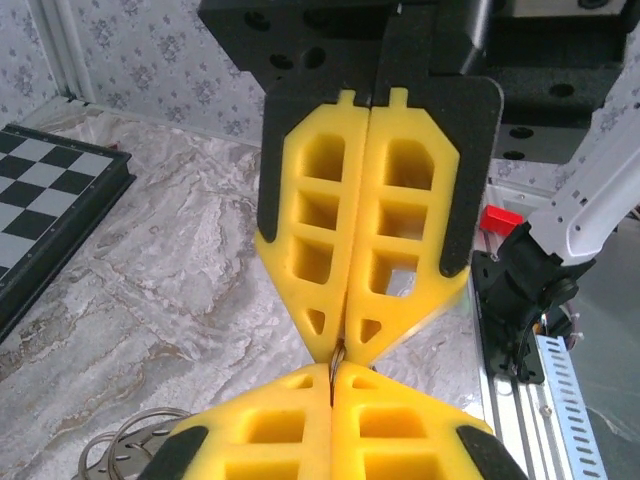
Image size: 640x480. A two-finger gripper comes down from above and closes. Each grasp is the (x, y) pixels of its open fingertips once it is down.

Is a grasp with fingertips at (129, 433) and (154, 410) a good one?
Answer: No

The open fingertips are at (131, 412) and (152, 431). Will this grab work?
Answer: Yes

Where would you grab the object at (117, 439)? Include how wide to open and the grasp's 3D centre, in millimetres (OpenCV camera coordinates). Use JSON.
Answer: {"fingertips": [[127, 410], [144, 436]], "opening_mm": 31, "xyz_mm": [-174, 168, 358]}

